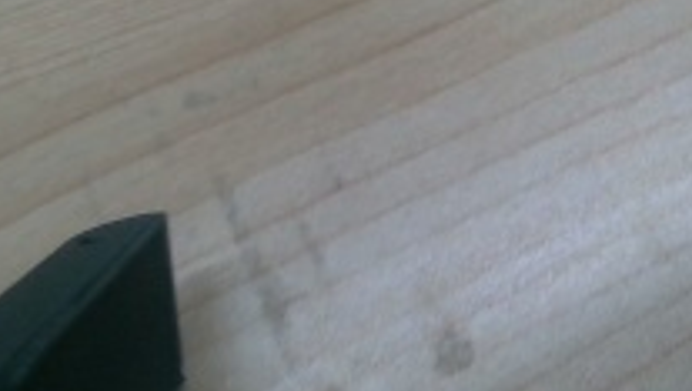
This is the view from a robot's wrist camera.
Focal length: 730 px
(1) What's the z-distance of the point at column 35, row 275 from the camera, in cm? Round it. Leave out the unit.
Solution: 8
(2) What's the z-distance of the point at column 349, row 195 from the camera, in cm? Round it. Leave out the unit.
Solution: 11
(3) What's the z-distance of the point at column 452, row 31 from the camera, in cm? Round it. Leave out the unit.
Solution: 13
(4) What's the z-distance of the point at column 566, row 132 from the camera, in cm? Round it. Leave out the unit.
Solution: 12
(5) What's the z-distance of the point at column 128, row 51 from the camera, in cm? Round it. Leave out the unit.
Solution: 13
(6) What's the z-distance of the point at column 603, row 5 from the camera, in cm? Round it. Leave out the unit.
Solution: 12
